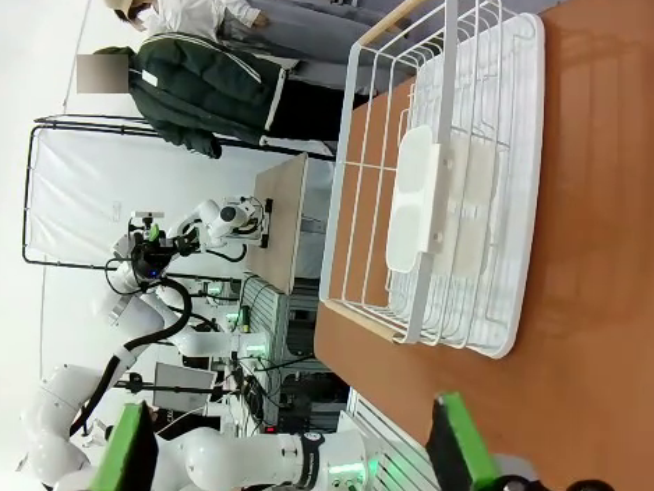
Prompt: Let me know the depth of the surface at column 290, row 324.
Response: 188 centimetres

Prompt: Let me know the depth of the surface at column 264, row 258.
Response: 220 centimetres

Prompt: Let me know the depth of the surface at column 10, row 296.
Response: 276 centimetres

